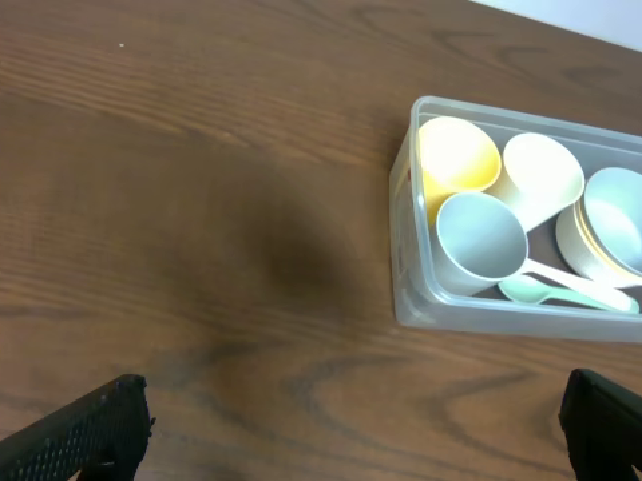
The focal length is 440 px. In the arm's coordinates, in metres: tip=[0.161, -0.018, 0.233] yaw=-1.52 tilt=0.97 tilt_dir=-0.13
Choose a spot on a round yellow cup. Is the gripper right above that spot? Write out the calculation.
Round yellow cup: pixel (458, 151)
Spot straight below the gripper: (256, 447)
Gap right in the image: about 0.150 m
Gap up in the image: about 0.243 m
Image right, in the arm's axes = (cos(yaw), sin(yaw)) = (cos(-1.52), sin(-1.52)) = (0.051, -0.999)
Image up, in the arm's axes = (-sin(yaw), cos(yaw)) = (0.999, 0.051)
Move = gap right * image right + gap up * image up = 0.150 * (0.051, -0.999) + 0.243 * (0.999, 0.051) = (0.250, -0.137) m
Goal = tip + move = (0.161, -0.018) + (0.250, -0.137) = (0.411, -0.155) m
Length of the move = sqrt(0.250^2 + (-0.137)^2) = 0.285 m
Lined up (within 0.02 m)? 0.285 >= 0.02, so no
